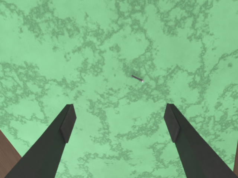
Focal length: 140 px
Q: what is distance between the bolt located at <137, 78> and pixel <116, 8>
A rough figure will do.
A: 0.09 metres
Q: What is the distance between the camera and pixel <160, 26>? A rough figure will do.
A: The camera is 0.17 metres from pixel <160, 26>.
Q: Is pixel <228, 91> more remote from the camera than pixel <116, 8>?
A: Yes.
Q: Could you estimate how far the bolt located at <137, 78> is from the camera? A rough figure will do.
A: It's roughly 0.20 metres from the lens.
